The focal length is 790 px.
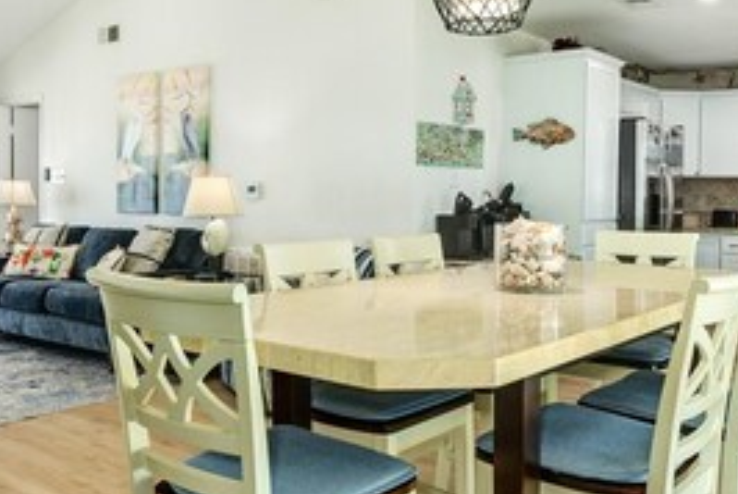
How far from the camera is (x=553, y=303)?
209cm

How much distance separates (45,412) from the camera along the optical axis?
431cm

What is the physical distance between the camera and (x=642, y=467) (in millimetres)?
1683

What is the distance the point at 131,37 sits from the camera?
6669 millimetres

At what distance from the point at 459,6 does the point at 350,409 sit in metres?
1.17

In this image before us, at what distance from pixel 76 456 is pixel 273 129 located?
2.79 metres

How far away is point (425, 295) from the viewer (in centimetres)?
221

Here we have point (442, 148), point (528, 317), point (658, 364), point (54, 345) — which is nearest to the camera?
point (528, 317)

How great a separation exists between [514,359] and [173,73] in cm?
545

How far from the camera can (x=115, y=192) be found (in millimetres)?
6921

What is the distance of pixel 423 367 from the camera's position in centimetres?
136

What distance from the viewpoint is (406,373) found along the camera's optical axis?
1.35 meters

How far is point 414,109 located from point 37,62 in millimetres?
4509

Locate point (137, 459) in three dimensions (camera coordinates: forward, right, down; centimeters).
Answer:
(155, -45, 41)

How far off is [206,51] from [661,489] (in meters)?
5.25

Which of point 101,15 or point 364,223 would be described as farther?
point 101,15

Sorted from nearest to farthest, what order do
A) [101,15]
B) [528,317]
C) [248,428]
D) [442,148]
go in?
[248,428] → [528,317] → [442,148] → [101,15]

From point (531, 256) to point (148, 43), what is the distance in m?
5.07

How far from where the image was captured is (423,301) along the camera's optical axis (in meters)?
2.10

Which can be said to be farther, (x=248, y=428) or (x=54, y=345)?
(x=54, y=345)

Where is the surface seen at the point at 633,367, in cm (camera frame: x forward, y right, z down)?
(272, 91, 41)

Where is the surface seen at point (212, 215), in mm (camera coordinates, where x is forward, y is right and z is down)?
(5578, -1099, -232)

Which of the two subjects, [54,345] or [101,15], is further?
[101,15]
